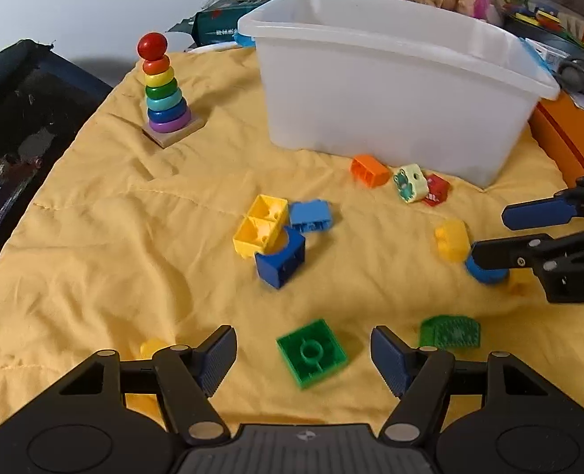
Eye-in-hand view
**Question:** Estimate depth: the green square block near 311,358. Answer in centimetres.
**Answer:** ~17.3cm

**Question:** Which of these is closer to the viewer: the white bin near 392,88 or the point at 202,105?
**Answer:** The white bin near 392,88

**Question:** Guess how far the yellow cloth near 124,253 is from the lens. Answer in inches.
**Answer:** ~9.4in

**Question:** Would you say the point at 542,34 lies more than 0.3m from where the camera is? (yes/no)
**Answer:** Yes

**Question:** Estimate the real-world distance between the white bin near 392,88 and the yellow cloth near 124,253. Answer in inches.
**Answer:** ~9.7in

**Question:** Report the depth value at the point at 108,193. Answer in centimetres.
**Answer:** ~28.3cm

